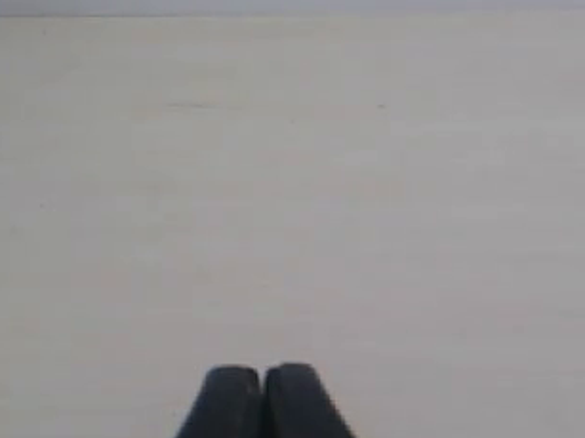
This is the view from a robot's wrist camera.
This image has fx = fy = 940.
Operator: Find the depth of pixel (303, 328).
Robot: Its depth is about 15.9in.
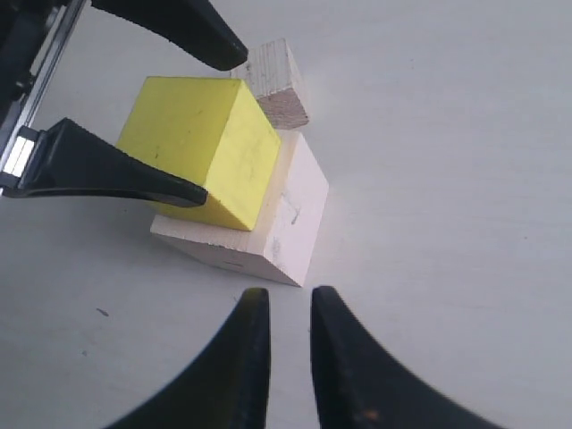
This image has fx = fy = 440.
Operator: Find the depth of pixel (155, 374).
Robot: Its depth is about 12.9in.
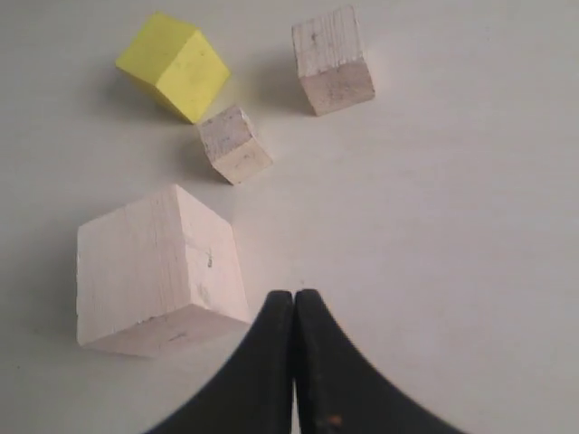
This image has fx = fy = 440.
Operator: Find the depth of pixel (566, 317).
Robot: Its depth is about 10.0in.
